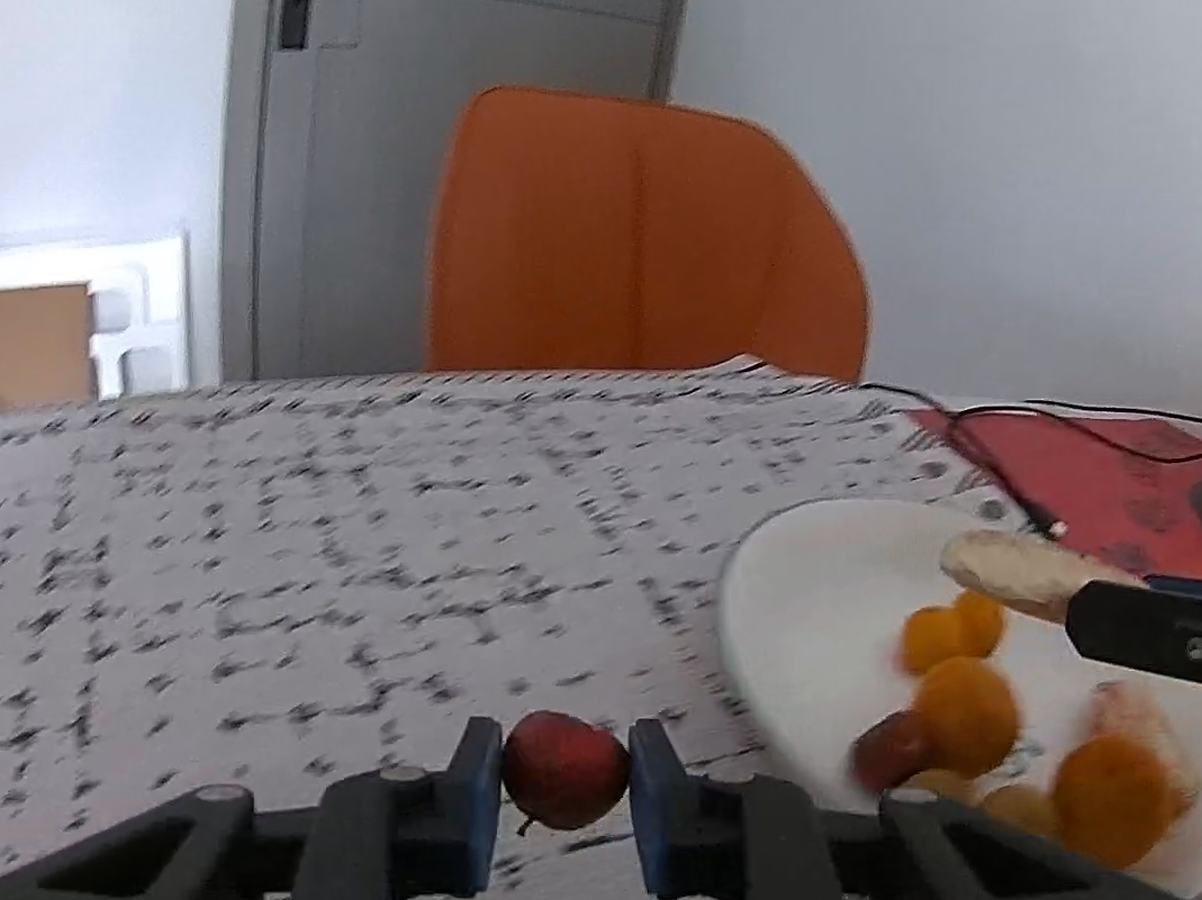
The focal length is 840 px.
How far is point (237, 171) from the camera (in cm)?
135.2
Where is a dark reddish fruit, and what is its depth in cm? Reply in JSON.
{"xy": [562, 766], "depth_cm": 12.9}
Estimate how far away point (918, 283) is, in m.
1.08
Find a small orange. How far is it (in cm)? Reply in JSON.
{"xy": [968, 711], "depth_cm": 23.2}
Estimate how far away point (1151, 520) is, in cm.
48.2
